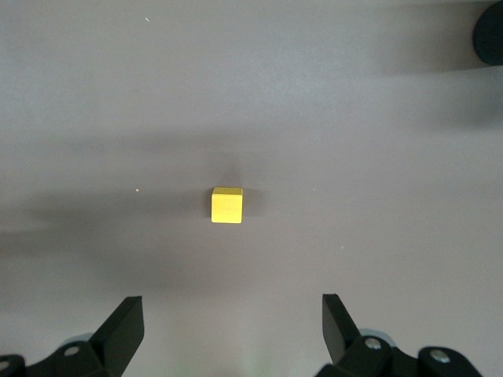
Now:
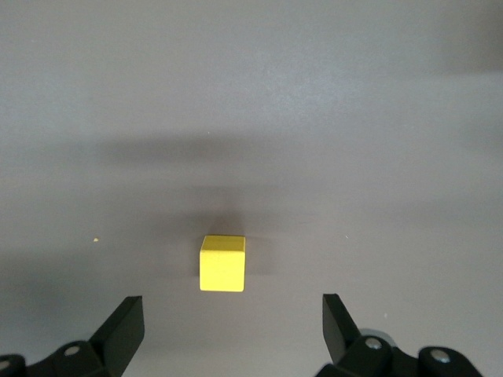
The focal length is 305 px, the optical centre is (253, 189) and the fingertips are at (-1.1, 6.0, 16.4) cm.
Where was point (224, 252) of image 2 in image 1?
[228, 195]
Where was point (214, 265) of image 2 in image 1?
[221, 204]
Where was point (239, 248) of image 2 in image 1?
[238, 193]
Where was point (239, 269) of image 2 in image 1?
[238, 207]
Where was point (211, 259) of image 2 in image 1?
[218, 200]
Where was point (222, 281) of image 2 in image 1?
[226, 215]
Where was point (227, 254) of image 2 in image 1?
[230, 196]
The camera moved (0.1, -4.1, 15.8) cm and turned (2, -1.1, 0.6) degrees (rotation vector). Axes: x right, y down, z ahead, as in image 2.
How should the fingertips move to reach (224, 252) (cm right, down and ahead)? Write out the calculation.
In image 1: (228, 195)
Lens distortion: small
Without the rotation = (228, 195) rotated by (-2, 1.1, -0.6) degrees = (234, 206)
Shift in y = 206 - 252 = -46 px
Pixels from centre = 206 - 189 = 17 px
Depth = (focal length * move down - pixels from centre * move ahead) / shift = (305 * (-4.1) - 17 * 15.8) / (-46) = (-1250.5 - 268.6) / (-46) = -1519.1 / (-46) = 33.0 cm
Right of the camera = (x - centre x) * depth / focal length = (224 - 253) * 33.0 / 305 = -3.1 cm
Down from the camera = (y - centre y) * depth / focal length = (252 - 189) * 33.0 / 305 = 6.8 cm
Offset = (right, down, depth) - fingertips = (-3.1, 6.8, 33.0) - (-1.1, 6.0, 16.4) = (-2.0, 0.8, 16.6) cm
Between the fingers? no
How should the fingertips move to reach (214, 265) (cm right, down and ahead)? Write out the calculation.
In image 1: (221, 204)
Lens distortion: small
Without the rotation = (221, 204) rotated by (-2, 1.1, -0.6) degrees = (227, 215)
Shift in y = 215 - 265 = -50 px
Pixels from centre = 215 - 189 = 26 px
Depth = (focal length * move down - pixels from centre * move ahead) / shift = (305 * (-4.1) - 26 * 15.8) / (-50) = (-1250.5 - 410.8) / (-50) = -1661.3 / (-50) = 33.2 cm
Right of the camera = (x - centre x) * depth / focal length = (214 - 253) * 33.2 / 305 = -4.2 cm
Down from the camera = (y - centre y) * depth / focal length = (265 - 189) * 33.2 / 305 = 8.3 cm
Offset = (right, down, depth) - fingertips = (-4.2, 8.3, 33.2) - (-1.1, 6.0, 16.4) = (-3.1, 2.3, 16.8) cm
Between the fingers? no
